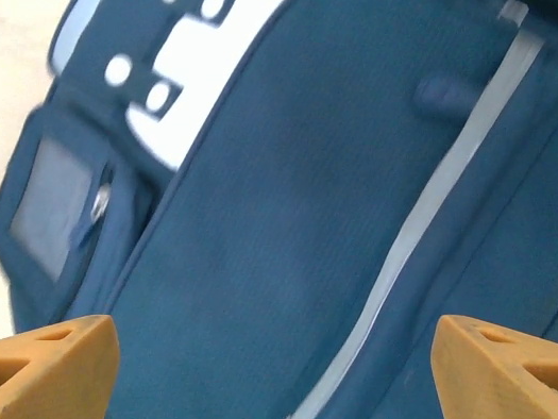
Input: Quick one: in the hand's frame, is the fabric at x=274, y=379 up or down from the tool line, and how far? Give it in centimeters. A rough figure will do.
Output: Down: 7 cm.
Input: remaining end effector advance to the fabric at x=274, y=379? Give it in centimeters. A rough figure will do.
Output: 4 cm.
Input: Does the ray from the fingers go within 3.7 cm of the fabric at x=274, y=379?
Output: No.
